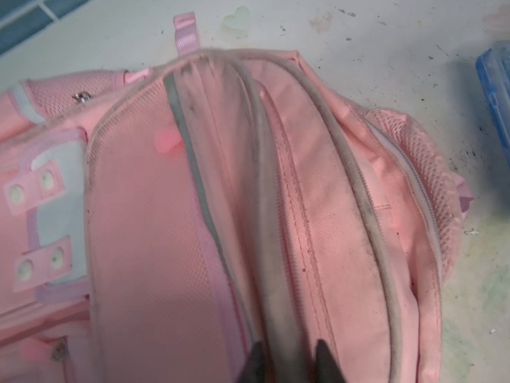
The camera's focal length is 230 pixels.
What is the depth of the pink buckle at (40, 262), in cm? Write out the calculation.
Physical size ≈ 2.7 cm
Opposite edges: (35, 250), (48, 281)
Apparent size = √((48 − 35)² + (281 − 250)²) = 34 px
Depth = focal length × physical size / apparent size = 230 × 2.7 / 34 = 18.3 cm
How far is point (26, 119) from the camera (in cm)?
20.8
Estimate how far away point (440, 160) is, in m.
0.16
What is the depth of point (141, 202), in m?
0.15
